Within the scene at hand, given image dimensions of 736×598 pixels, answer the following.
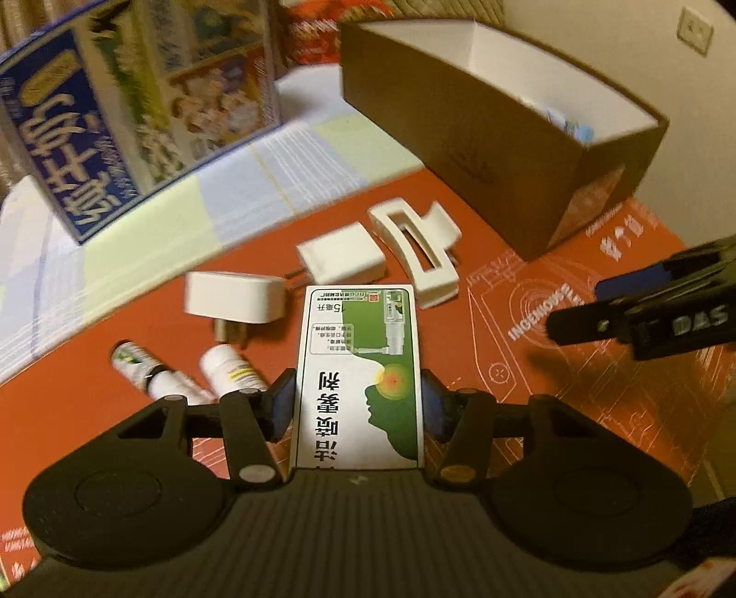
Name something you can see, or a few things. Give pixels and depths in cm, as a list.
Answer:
- white hair clip (416, 247): 25.5 cm
- green-and-white spray box (359, 367): 14.0 cm

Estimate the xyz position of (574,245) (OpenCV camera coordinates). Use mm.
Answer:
(200, -43, 271)

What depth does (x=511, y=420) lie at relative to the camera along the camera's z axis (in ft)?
0.286

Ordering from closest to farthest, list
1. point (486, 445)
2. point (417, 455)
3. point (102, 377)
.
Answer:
point (486, 445), point (417, 455), point (102, 377)

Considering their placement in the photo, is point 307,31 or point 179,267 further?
point 307,31

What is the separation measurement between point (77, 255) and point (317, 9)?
1.706 ft

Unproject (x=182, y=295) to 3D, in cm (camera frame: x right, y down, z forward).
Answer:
(-13.9, 0.2, 24.7)

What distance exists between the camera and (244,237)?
0.279m

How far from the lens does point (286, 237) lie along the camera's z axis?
0.914 ft

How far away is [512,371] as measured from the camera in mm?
208

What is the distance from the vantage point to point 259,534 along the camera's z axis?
44 mm

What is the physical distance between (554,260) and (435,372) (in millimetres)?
152

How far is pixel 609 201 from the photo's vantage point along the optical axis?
0.884ft

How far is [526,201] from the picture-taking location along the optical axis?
0.232 meters

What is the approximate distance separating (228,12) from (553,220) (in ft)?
1.117

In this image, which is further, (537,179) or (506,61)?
(506,61)

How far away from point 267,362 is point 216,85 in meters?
0.276

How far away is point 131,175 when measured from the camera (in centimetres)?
27.9
